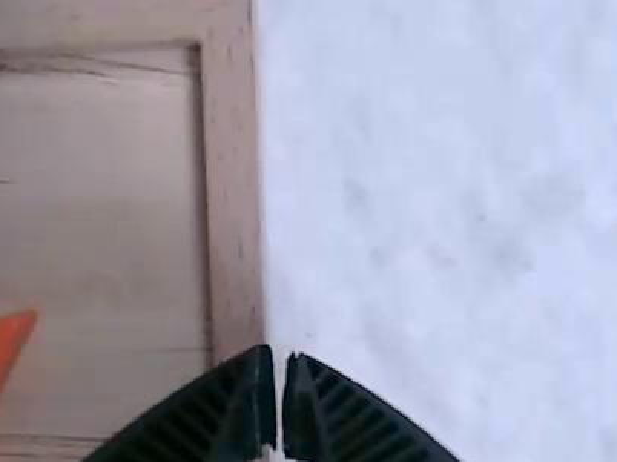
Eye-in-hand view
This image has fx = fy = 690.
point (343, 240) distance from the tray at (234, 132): 2.9 cm
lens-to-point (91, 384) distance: 14.1 cm
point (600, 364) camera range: 13.8 cm
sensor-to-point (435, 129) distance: 13.2 cm
